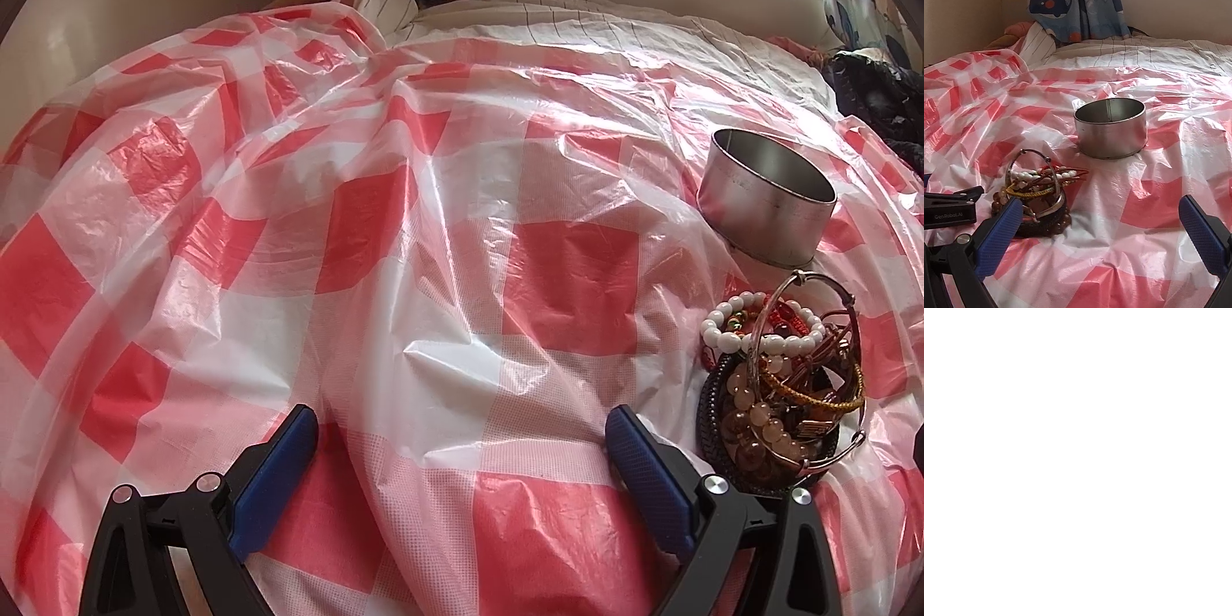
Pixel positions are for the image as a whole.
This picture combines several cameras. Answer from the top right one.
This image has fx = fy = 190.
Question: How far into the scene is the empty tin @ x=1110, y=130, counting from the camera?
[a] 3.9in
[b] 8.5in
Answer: b

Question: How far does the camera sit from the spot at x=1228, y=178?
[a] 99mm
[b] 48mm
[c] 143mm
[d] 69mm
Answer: c

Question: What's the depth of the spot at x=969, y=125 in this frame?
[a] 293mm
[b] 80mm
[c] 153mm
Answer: a

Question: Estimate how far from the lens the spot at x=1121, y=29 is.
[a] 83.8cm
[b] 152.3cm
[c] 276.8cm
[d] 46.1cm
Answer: a

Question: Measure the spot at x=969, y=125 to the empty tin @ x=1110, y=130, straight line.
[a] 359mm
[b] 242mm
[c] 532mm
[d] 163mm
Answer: b

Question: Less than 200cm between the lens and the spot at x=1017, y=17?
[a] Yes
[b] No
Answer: a

